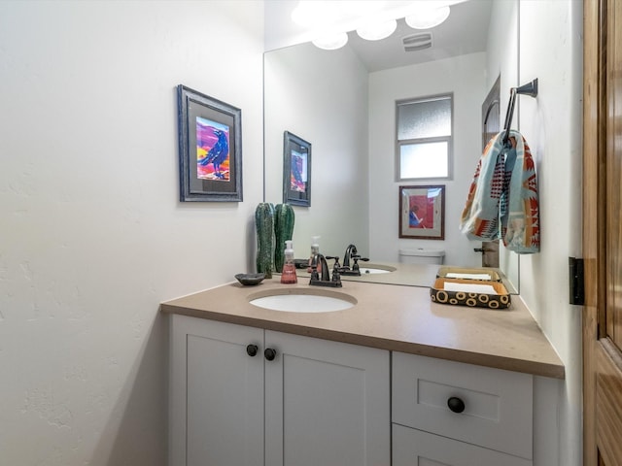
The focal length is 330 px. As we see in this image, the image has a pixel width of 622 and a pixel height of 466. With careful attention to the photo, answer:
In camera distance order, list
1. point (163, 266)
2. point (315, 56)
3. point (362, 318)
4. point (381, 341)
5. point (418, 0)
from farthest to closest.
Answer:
1. point (315, 56)
2. point (418, 0)
3. point (163, 266)
4. point (362, 318)
5. point (381, 341)

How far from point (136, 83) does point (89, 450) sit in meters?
1.12

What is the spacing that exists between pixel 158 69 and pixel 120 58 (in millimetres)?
143

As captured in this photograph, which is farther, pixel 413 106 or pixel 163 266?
pixel 413 106

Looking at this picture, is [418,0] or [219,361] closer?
[219,361]

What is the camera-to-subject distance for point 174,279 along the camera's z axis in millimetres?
1229

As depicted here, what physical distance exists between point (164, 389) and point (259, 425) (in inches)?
16.2

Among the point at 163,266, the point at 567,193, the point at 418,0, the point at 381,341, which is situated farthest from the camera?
the point at 418,0

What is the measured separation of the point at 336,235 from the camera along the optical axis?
1685mm

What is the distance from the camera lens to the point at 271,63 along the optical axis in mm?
1732

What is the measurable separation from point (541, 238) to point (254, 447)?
102 cm

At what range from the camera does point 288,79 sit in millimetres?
1751

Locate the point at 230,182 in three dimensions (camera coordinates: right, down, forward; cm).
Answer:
(-36, -23, 148)

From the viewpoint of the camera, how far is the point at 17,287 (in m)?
0.80

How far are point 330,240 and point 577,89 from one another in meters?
1.21

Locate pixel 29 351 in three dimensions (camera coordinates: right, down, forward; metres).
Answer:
(-0.70, 0.30, 0.83)

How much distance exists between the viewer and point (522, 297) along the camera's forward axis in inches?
45.4

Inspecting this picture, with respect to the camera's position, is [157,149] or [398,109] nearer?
[157,149]

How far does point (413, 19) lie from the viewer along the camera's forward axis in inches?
56.9

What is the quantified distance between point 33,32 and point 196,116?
526 millimetres

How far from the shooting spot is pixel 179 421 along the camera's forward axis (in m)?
1.17

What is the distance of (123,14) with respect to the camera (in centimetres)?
103

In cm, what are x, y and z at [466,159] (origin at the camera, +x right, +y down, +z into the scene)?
(64, -30, 138)
